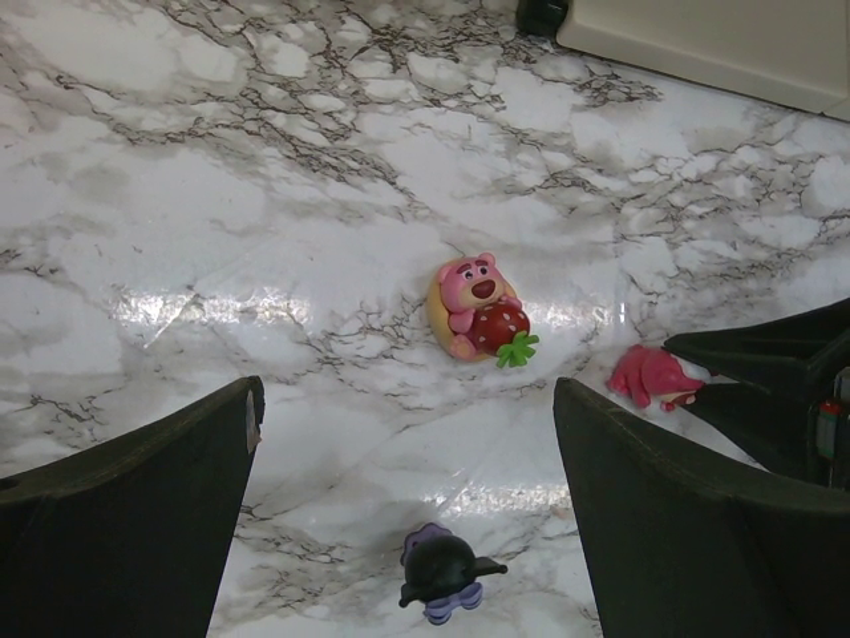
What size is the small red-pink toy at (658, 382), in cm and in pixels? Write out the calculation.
Actual size ≈ 4.9 cm
Opposite edges: (618, 364), (694, 398)
Size in pixels = √((694 − 618)² + (398 − 364)²) = 83 px
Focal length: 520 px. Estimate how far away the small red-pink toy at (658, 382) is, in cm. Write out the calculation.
Depth = focal length × actual size / size in pixels = 520 × 4.9 / 83 = 30.7 cm
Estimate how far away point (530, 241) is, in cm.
33.5
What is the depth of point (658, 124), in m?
0.368
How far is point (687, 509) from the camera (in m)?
0.073
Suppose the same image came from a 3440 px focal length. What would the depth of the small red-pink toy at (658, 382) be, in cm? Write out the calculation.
Depth = focal length × actual size / size in pixels = 3440 × 4.9 / 83 = 203.1 cm
